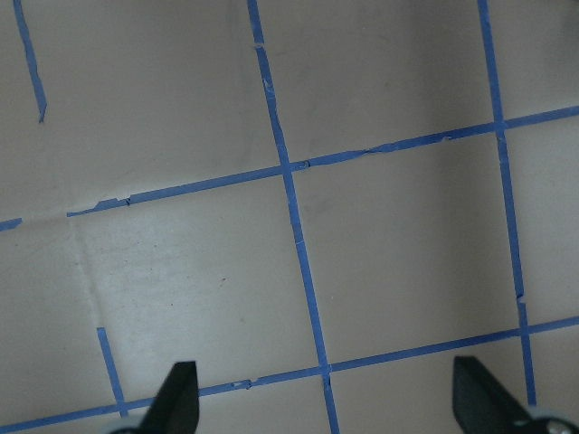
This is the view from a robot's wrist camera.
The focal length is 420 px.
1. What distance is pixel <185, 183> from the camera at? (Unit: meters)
about 0.469 m
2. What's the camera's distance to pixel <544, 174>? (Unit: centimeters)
about 46.8 cm
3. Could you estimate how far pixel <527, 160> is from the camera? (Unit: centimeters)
about 46.6 cm
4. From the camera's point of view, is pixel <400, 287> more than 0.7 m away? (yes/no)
no
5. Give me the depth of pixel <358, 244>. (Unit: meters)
about 0.479 m
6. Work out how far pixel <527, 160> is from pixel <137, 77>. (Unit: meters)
about 0.437 m
